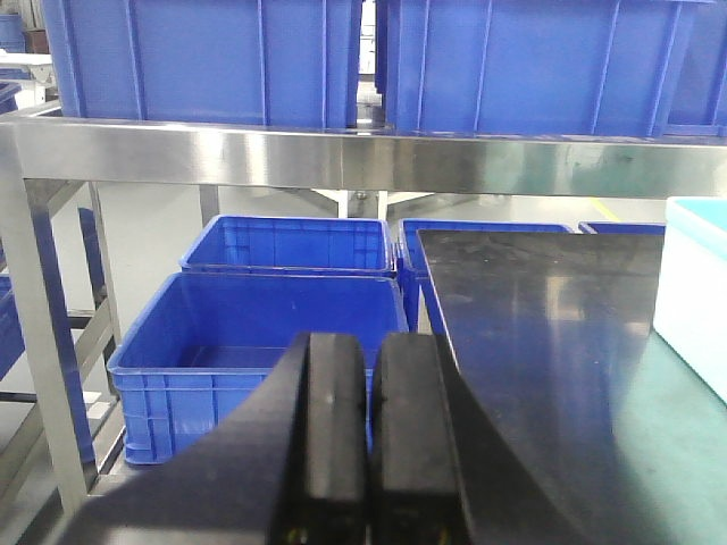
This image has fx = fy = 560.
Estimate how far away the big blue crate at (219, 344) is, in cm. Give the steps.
True size ≈ 47.8 cm
Endpoints: (119, 390), (368, 278)
Size in pixels = √((368 - 119)² + (390 - 278)²) = 273 px
Distance = focal length · true size / size in pixels = 560 · 47.8 / 273 = 98.1 cm
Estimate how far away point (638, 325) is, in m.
0.443
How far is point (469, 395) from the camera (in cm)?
9.5
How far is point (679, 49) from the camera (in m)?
0.628
